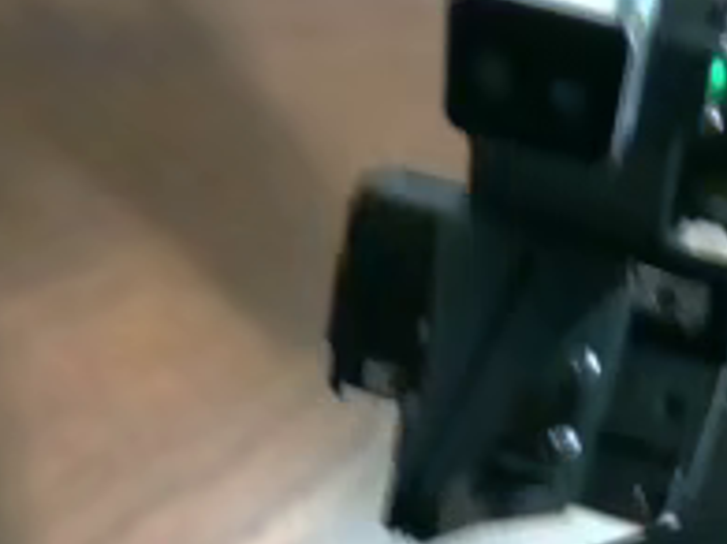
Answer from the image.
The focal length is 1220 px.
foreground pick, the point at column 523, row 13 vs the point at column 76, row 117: the point at column 523, row 13
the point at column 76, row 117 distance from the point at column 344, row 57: 23.1 cm
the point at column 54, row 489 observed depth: 36.1 cm
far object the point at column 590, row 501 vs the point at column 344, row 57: the point at column 344, row 57
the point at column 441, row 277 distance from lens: 27.6 cm
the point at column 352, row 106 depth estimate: 62.4 cm
